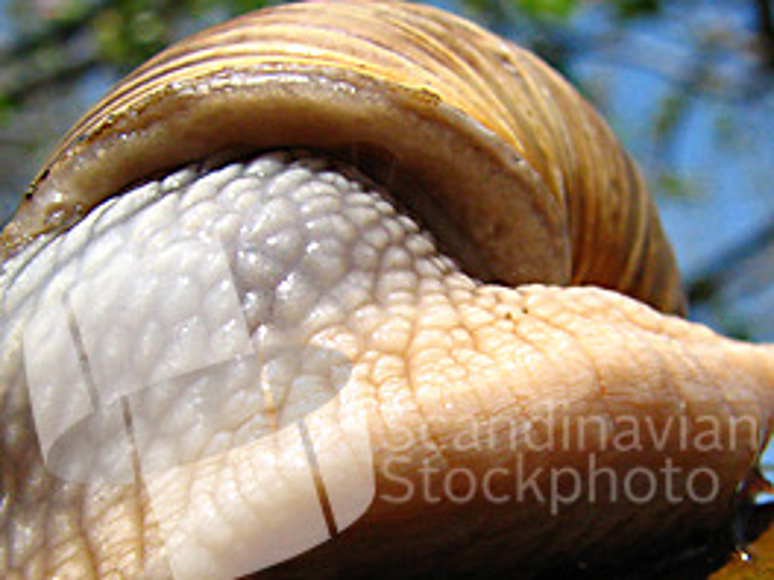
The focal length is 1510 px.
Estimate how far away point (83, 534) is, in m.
0.075
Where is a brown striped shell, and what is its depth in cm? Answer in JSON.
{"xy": [385, 127], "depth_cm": 8.4}
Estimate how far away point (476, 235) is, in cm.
8.9
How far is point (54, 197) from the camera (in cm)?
8.5
